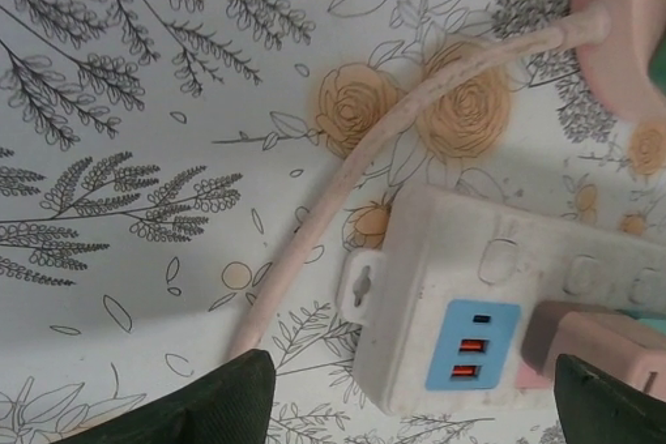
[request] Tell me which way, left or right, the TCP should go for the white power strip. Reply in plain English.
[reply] I'm going with right.
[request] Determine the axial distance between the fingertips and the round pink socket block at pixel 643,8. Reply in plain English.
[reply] 10.0 cm.
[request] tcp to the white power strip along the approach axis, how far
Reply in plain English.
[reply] About 3.4 cm, forward only.
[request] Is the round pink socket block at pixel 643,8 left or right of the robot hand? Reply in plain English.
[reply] Hmm, right.
